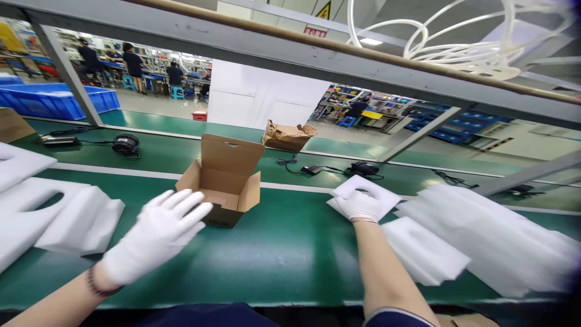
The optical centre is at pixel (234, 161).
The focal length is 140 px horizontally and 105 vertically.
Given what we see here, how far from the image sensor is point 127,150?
0.634 meters

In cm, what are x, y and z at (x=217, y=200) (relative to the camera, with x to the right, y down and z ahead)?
(-5.9, 17.9, 48.5)

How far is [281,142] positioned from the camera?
0.941 m

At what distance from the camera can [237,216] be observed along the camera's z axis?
15.66 inches

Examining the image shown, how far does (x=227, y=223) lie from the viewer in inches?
16.04

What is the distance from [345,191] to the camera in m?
0.505

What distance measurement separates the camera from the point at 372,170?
82.7cm

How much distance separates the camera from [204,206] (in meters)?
0.251

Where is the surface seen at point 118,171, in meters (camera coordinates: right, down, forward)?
(-0.430, 0.051, 0.520)

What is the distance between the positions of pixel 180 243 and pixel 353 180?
0.614m

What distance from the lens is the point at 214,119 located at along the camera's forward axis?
1.954 metres

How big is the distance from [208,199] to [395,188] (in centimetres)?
174.4

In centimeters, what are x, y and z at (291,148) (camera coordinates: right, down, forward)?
(38.8, -11.4, 96.2)

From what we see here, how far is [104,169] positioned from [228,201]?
0.480m

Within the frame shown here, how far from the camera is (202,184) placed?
1.681 ft
